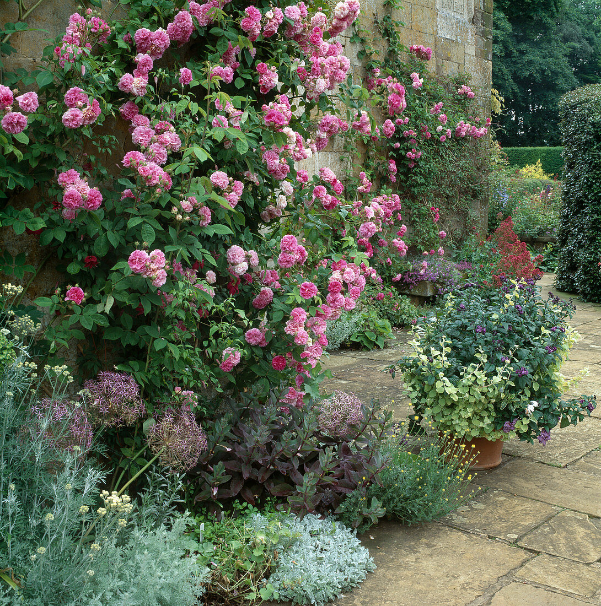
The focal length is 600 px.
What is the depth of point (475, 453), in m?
3.34
